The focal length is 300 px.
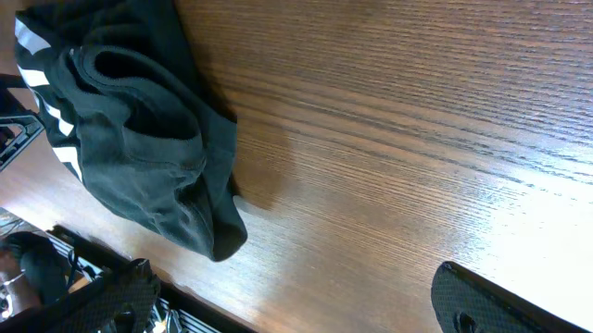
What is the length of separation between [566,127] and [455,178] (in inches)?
2.12

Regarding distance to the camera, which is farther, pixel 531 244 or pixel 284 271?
pixel 284 271

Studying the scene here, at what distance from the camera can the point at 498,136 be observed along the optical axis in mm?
151

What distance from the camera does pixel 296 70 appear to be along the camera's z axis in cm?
18.4

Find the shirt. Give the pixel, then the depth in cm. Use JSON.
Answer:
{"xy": [165, 153], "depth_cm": 20.0}

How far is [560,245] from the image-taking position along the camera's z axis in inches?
6.43

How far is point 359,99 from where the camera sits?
0.574 ft

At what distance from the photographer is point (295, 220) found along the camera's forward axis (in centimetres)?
25.2

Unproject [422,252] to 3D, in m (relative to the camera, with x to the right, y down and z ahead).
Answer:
(0.089, 0.061, 0.209)

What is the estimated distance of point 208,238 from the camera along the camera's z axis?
23.3 cm

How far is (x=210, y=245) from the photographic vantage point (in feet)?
0.776

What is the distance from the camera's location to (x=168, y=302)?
454 mm

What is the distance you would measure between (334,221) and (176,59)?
16.3 centimetres

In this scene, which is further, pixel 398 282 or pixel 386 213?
pixel 398 282

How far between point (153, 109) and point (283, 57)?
0.095 m

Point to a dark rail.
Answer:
[110, 264]

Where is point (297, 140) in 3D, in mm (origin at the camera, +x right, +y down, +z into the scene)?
(3, -18, 210)

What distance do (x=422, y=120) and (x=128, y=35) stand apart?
194mm

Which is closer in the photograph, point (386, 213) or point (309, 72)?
point (309, 72)
